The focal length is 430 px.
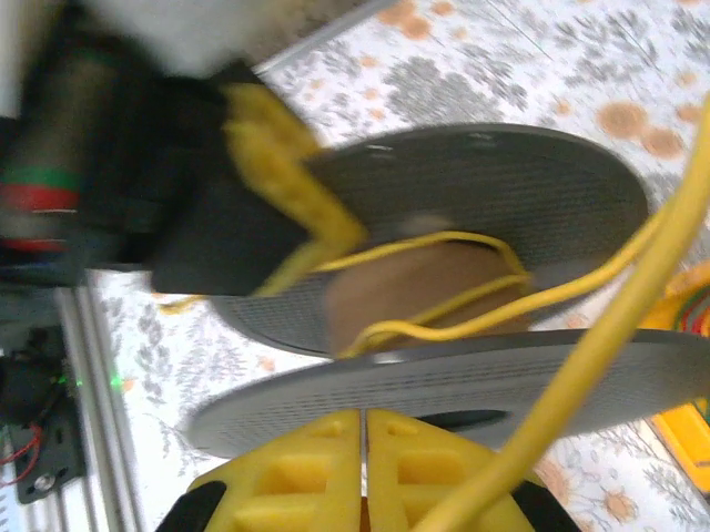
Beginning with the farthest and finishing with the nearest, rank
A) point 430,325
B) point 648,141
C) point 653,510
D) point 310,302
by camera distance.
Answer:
1. point 648,141
2. point 653,510
3. point 310,302
4. point 430,325

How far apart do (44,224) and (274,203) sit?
5.2cm

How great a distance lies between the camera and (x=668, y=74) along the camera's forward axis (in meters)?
0.400

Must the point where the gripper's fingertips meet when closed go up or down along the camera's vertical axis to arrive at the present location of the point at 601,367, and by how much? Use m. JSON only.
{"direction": "up", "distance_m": 0.023}

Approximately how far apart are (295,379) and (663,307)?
312 mm

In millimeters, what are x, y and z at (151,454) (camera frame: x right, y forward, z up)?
(-193, 400, -177)

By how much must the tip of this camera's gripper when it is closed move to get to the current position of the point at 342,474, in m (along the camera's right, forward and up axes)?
(-0.004, -0.028, 0.004)

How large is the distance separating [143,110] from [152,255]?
0.135 ft

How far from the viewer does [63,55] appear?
0.088m

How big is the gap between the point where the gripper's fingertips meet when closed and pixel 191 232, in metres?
0.064

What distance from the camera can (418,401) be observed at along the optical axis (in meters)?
0.125

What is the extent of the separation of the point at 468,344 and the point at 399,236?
65mm

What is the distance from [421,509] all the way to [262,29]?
0.626 m

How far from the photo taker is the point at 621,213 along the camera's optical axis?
16.1cm

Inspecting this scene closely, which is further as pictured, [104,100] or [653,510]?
[653,510]

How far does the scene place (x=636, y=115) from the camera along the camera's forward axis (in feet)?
1.294

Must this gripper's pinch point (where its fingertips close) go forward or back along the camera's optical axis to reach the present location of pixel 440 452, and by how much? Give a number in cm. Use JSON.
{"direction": "back", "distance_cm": 2.2}

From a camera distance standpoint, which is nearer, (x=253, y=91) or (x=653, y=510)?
(x=253, y=91)

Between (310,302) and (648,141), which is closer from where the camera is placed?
(310,302)

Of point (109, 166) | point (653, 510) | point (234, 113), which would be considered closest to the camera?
point (109, 166)

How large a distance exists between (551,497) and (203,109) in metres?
0.107

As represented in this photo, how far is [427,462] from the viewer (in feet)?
0.236

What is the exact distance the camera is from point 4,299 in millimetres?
88

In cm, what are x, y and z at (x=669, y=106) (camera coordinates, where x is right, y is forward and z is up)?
(28.3, 38.9, 14.5)

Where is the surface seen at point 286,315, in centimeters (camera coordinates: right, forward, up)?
(-3.4, 20.4, -2.3)

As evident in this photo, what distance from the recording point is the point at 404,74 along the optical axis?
1.554 feet

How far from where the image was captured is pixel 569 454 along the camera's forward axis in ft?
1.051
